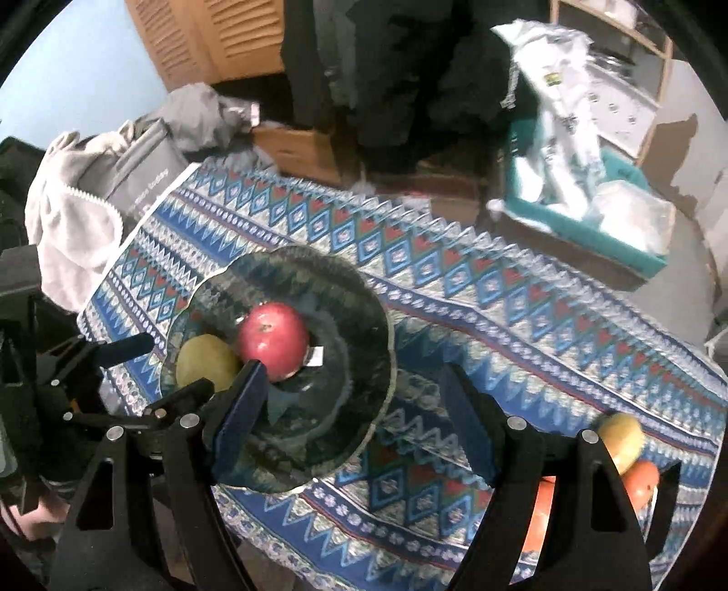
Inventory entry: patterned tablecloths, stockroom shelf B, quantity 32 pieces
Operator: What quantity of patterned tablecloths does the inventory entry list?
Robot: The entry lists 32 pieces.
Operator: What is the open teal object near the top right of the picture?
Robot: It is a teal bin or box with plastic bags in it.
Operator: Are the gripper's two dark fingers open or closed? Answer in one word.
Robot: Open
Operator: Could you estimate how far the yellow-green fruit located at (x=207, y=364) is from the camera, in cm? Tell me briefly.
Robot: Seen from the camera, the yellow-green fruit located at (x=207, y=364) lies at a depth of 23.4cm.
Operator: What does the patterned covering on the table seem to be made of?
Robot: Woven or printed fabric
